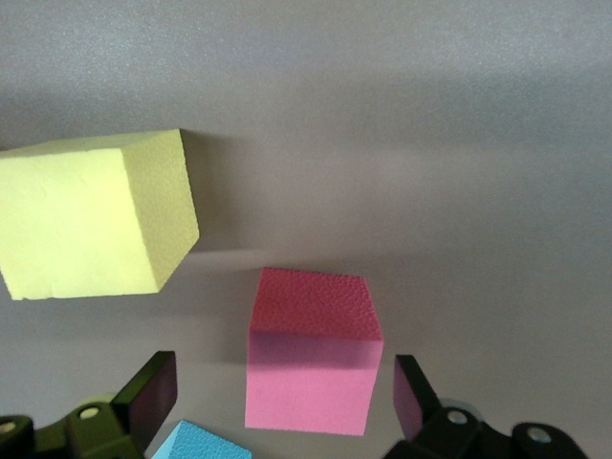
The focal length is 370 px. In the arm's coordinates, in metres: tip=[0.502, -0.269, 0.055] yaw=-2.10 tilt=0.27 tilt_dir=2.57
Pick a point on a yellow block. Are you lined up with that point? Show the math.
Yellow block: at (98, 222)
Spot straight below the gripper: (286, 367)
Offset right in the picture ≈ -0.068 m
Offset up in the picture ≈ 0.071 m
Picture right, in the arm's axes = (cos(yaw), sin(yaw)) = (cos(-2.10), sin(-2.10)) = (-0.505, -0.863)
Picture up, in the arm's axes = (-sin(yaw), cos(yaw)) = (0.863, -0.505)
Move = offset right * picture right + offset up * picture up = -0.068 * (-0.505, -0.863) + 0.071 * (0.863, -0.505) = (0.096, 0.023) m
New position = tip + move = (0.502, -0.269) + (0.096, 0.023) = (0.598, -0.246) m
Length of the move = sqrt(0.096^2 + 0.023^2) = 0.099 m
Lined up (within 0.02 m)? 0.099 >= 0.02, so no
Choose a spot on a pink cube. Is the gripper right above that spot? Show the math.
Pink cube: at (316, 335)
Spot straight below the gripper: (286, 367)
Offset right in the picture ≈ 0.014 m
Offset up in the picture ≈ 0.016 m
Picture right, in the arm's axes = (cos(yaw), sin(yaw)) = (cos(-2.10), sin(-2.10)) = (-0.505, -0.863)
Picture up, in the arm's axes = (-sin(yaw), cos(yaw)) = (0.863, -0.505)
Move = offset right * picture right + offset up * picture up = 0.014 * (-0.505, -0.863) + 0.016 * (0.863, -0.505) = (0.007, -0.020) m
New position = tip + move = (0.502, -0.269) + (0.007, -0.020) = (0.509, -0.289) m
Length of the move = sqrt(0.007^2 + (-0.020)^2) = 0.021 m
Lined up (within 0.02 m)? 0.021 >= 0.02, so no
